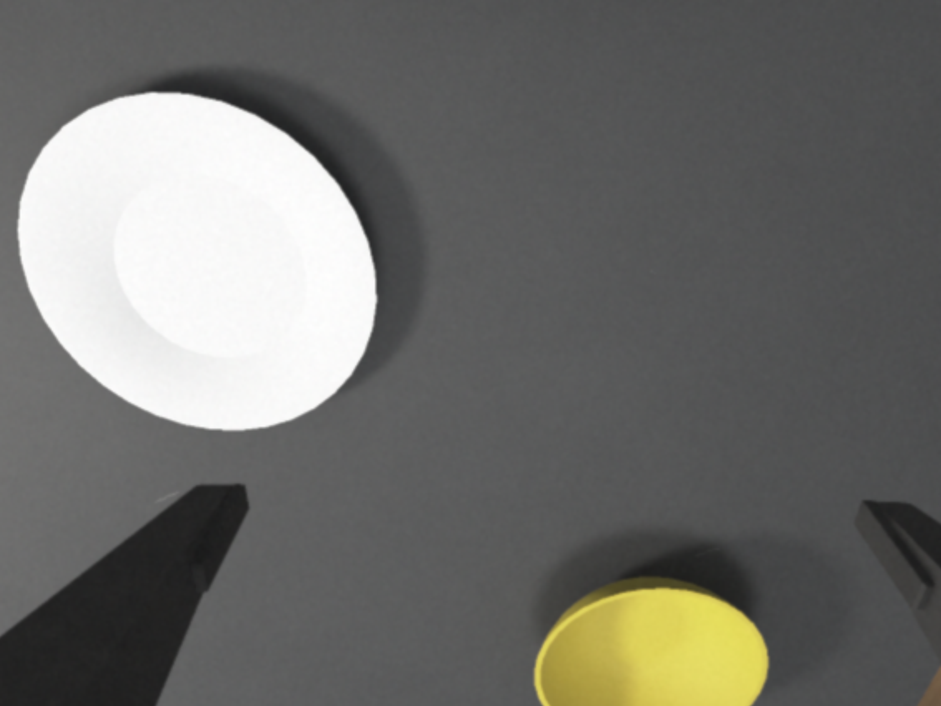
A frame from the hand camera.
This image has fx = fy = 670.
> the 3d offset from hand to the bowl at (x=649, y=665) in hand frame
9.1cm to the right, then 31.9cm down, then 21.8cm forward
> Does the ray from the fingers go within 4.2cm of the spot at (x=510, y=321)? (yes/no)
no
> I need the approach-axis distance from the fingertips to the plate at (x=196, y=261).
22.8cm
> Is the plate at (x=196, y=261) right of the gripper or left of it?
left
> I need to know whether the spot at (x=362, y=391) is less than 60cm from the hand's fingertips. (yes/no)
yes
